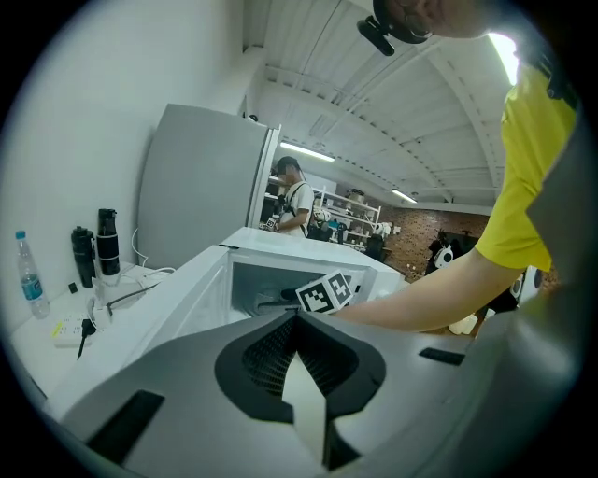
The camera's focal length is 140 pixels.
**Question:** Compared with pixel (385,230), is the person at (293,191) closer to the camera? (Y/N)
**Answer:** Y

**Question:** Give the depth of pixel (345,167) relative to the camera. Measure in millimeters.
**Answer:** 3464 mm

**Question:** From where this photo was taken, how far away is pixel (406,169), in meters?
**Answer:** 2.660 m

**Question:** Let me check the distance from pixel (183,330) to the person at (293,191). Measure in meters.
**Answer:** 1.305 m

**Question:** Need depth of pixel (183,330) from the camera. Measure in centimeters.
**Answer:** 9.4 cm

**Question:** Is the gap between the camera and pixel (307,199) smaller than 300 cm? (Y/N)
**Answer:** Y

